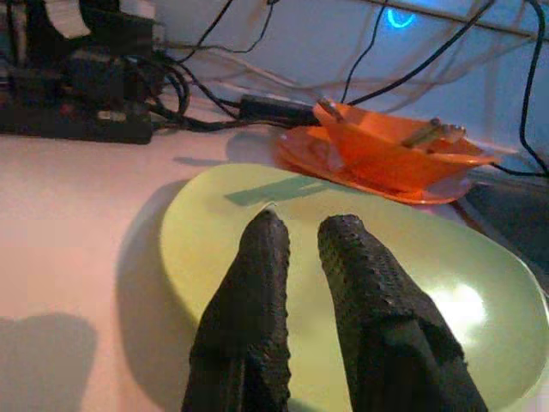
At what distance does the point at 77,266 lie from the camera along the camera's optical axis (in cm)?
18.0

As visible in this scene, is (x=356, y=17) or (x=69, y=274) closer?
(x=69, y=274)

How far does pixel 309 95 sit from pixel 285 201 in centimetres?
33.8

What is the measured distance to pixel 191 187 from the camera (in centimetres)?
25.0

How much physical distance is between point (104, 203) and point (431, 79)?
503mm

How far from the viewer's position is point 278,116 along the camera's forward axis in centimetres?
51.9

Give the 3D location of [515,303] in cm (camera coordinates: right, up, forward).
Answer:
(14.4, -5.7, 20.8)

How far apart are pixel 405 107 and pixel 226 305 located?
56.8 cm

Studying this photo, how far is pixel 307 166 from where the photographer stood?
1.147 ft

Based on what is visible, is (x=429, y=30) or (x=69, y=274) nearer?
(x=69, y=274)

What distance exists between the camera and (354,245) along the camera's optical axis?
8.1 centimetres

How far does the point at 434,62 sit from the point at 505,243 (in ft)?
1.084

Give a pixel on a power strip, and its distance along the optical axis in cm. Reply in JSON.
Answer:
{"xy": [78, 129], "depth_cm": 33.6}

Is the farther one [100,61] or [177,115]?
[177,115]

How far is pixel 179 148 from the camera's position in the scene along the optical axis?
1.193 ft

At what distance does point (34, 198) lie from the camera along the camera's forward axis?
22.6 centimetres

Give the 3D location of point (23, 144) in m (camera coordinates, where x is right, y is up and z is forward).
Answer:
(-0.218, 0.055, 0.300)

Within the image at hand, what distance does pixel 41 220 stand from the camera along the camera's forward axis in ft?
0.681
